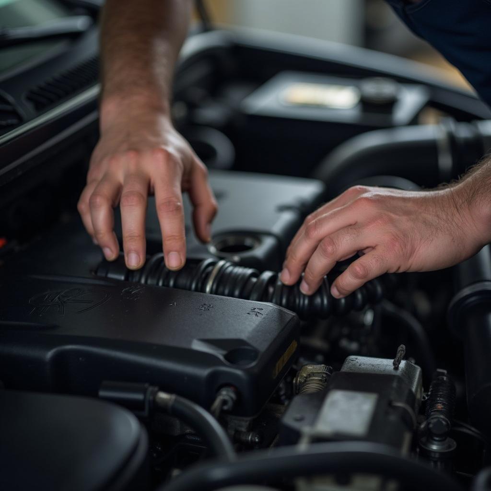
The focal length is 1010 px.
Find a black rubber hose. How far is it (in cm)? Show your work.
Position in the image: (247, 285)
Endpoints: (98, 267), (376, 302)
Apparent span = sqrt((376 - 98)^2 + (302 - 267)^2) = 280 px
Physical span: about 28.0 cm
Depth = focal length * physical span / apparent span = 1010 * 28.0 / 280 = 101.0 cm
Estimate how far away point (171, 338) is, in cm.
88.7
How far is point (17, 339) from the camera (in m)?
0.909
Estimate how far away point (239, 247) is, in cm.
113.9
